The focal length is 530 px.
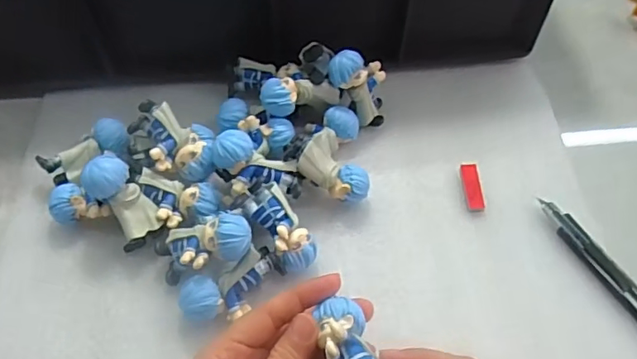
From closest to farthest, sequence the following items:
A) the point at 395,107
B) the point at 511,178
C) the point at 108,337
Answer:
the point at 108,337 < the point at 511,178 < the point at 395,107

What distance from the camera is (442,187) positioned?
0.384 meters

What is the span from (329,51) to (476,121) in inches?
5.15

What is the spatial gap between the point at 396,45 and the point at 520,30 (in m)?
0.111

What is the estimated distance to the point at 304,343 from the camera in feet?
0.864

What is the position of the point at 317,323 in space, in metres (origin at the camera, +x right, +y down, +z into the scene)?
(-0.001, 0.072, 0.267)

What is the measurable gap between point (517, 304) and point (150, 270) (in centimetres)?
23.5

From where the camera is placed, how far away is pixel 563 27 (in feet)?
1.636

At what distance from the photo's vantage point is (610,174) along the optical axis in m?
0.396

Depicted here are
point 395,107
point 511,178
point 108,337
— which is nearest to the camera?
point 108,337

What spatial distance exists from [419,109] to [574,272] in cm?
16.7

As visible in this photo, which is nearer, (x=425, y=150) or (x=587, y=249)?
(x=587, y=249)

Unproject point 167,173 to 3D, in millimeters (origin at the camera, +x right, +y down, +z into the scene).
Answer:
(-101, -4, 354)

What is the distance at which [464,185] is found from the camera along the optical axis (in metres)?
0.382

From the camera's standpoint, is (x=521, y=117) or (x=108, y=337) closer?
(x=108, y=337)

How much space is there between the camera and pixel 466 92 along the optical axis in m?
0.441

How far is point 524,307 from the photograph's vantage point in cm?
33.0

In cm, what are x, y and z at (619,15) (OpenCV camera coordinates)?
(29.2, -16.0, 51.5)

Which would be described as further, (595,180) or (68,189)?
(595,180)

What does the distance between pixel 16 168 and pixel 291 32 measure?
0.230 metres

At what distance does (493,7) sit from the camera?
43.0 centimetres

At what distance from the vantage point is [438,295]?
0.336m

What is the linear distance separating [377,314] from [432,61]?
228 mm
